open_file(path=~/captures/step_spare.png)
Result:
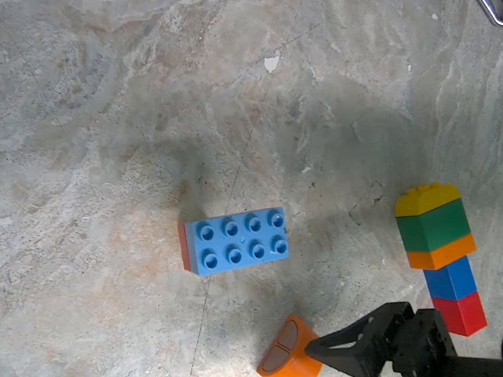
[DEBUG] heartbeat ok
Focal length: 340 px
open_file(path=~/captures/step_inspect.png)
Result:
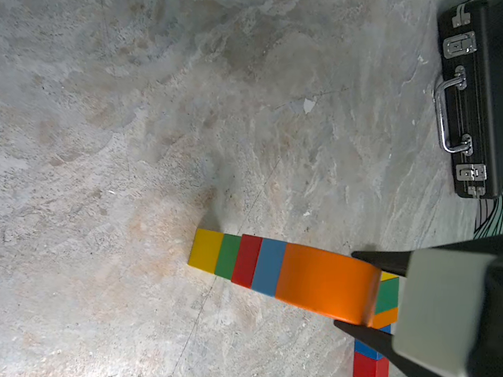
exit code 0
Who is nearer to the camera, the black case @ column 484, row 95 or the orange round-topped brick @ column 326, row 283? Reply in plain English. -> The orange round-topped brick, I think.
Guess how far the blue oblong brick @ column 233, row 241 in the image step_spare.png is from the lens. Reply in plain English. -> Depth: 0.217 m.
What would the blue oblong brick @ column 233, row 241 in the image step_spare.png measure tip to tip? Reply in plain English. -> Probably 0.066 m.
